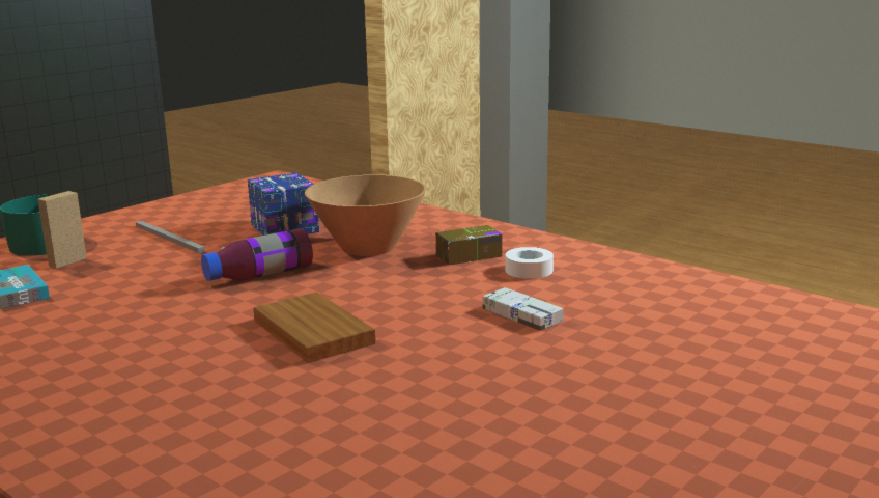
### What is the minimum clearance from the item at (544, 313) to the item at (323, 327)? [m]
0.13

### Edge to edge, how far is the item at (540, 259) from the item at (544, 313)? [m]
0.07

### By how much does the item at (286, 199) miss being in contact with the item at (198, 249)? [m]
0.08

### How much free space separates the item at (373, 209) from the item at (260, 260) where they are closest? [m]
0.03

